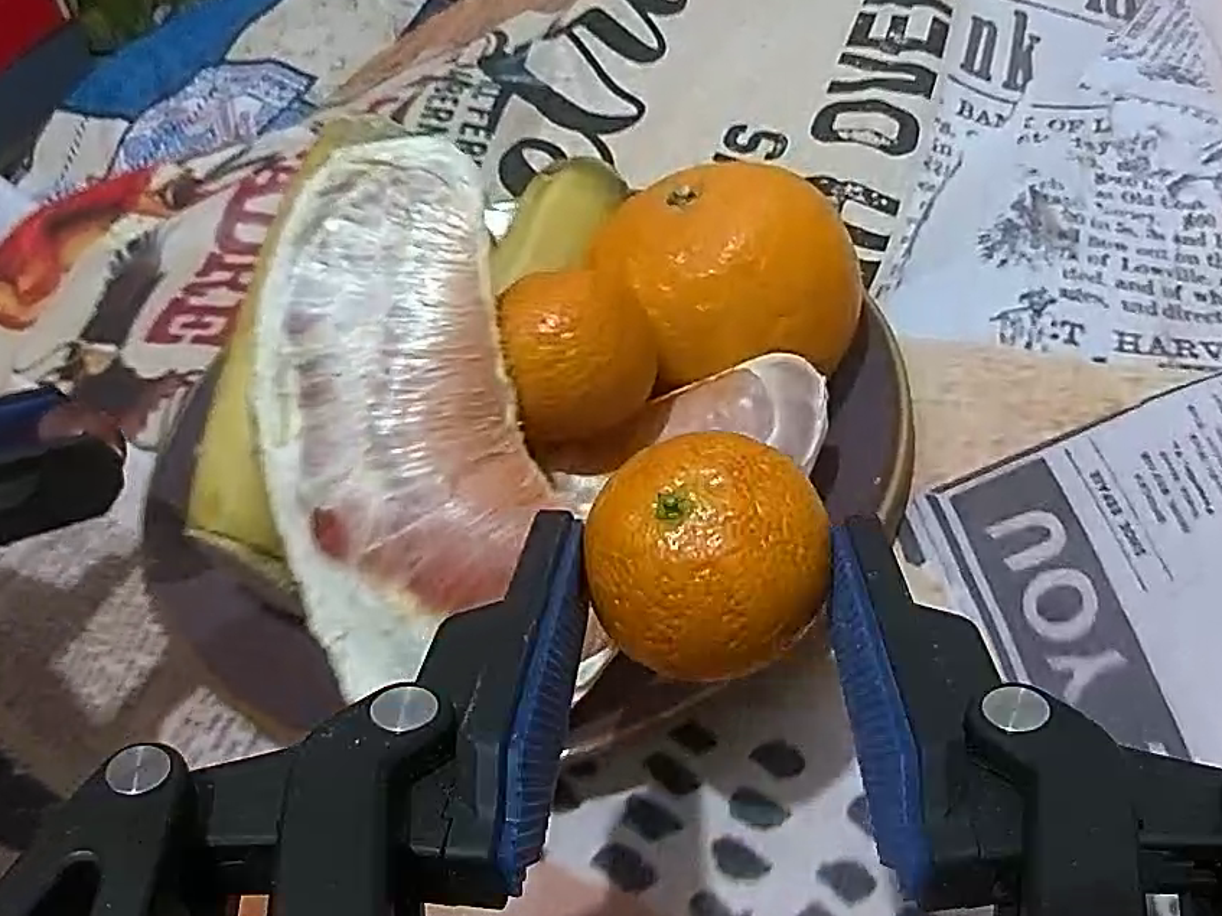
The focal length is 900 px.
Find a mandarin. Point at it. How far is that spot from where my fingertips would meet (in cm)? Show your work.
Where the fingertips would meet: pixel (706, 572), depth ≈ 12.9 cm
Mandarin: pixel (707, 554), depth ≈ 10.5 cm
Forward = object depth − fingertip depth = 10.5 − 12.9 = -2.4 cm
Right of the fingertips ≈ 0.0 cm
Down from the fingertips ≈ -0.9 cm
Distance = √(forward² + right² + down²) = √((-2.4)² + 0.0² + (-0.9)²) = 2.6 cm
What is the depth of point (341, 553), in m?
0.143
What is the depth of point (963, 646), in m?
0.087
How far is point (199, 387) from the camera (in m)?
0.230
